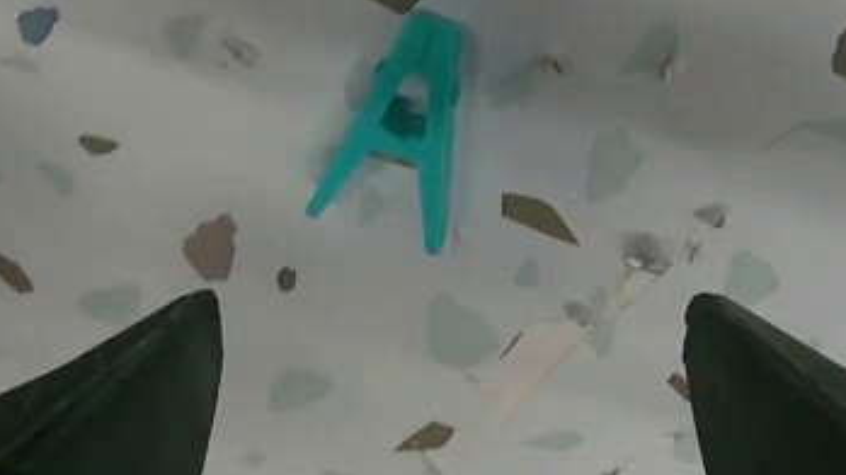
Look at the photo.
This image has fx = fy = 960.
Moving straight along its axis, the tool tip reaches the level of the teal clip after four centimetres.
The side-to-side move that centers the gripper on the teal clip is one centimetre left.
